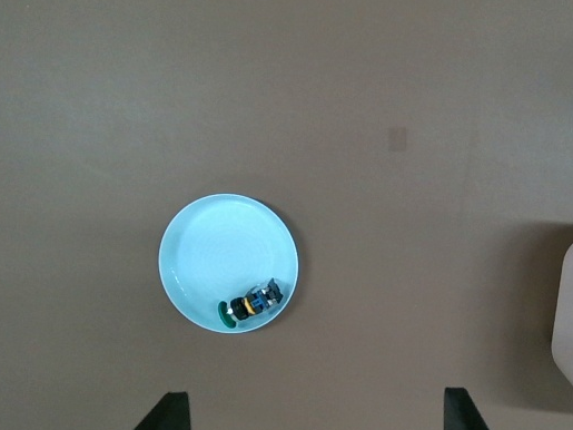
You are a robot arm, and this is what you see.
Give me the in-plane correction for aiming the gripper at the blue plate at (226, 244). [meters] 0.152 meters left, 0.014 meters up
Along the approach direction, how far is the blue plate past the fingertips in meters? 0.415 meters
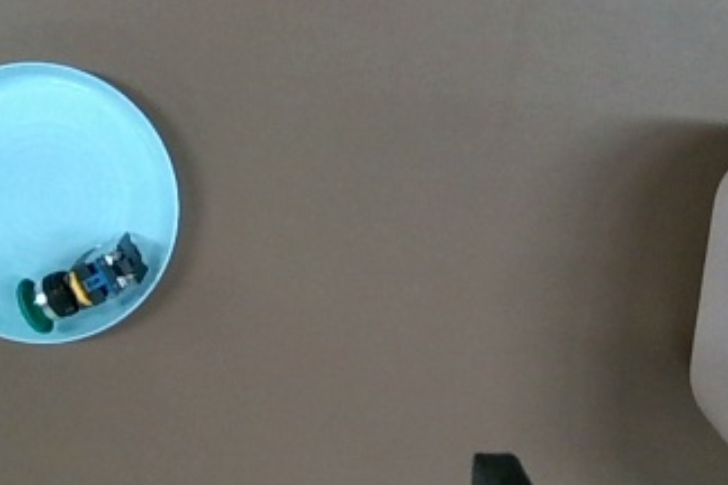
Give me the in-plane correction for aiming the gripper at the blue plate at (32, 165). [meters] 0.152 meters left, 0.014 meters up
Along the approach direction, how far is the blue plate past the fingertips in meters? 0.414 meters
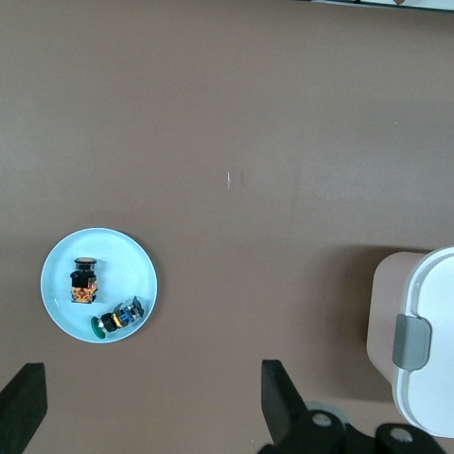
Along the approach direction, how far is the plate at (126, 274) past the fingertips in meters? 0.425 meters
